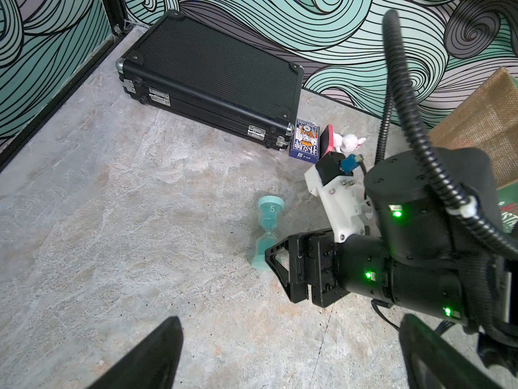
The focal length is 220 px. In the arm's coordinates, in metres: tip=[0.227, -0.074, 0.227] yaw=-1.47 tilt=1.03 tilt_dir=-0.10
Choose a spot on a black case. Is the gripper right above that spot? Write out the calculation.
Black case: pixel (189, 70)
Going straight down, the gripper lands at: (234, 331)
Gap right in the image ≈ -0.129 m
Gap up in the image ≈ 0.364 m
Image right, in the arm's axes = (cos(yaw), sin(yaw)) = (cos(-1.47), sin(-1.47)) = (0.101, -0.995)
Image up, in the arm's axes = (-sin(yaw), cos(yaw)) = (0.995, 0.101)
Move = gap right × image right + gap up × image up = -0.129 × (0.101, -0.995) + 0.364 × (0.995, 0.101) = (0.349, 0.165) m
Target = tip + move = (0.227, -0.074) + (0.349, 0.165) = (0.576, 0.091) m
Length of the move = √(0.349² + 0.165²) = 0.386 m
Lined up (within 0.02 m)? 0.386 ≥ 0.02, so no
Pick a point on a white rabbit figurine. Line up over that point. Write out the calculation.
White rabbit figurine: pixel (347, 143)
Going straight down, the gripper lands at: (234, 331)
Gap right in the image ≈ 0.191 m
Gap up in the image ≈ 0.324 m
Image right, in the arm's axes = (cos(yaw), sin(yaw)) = (cos(-1.47), sin(-1.47)) = (0.101, -0.995)
Image up, in the arm's axes = (-sin(yaw), cos(yaw)) = (0.995, 0.101)
Move = gap right × image right + gap up × image up = 0.191 × (0.101, -0.995) + 0.324 × (0.995, 0.101) = (0.342, -0.157) m
Target = tip + move = (0.227, -0.074) + (0.342, -0.157) = (0.569, -0.231) m
Length of the move = √(0.342² + (-0.157)²) = 0.376 m
Lined up before moving (within 0.02 m)? 0.376 ≥ 0.02, so no
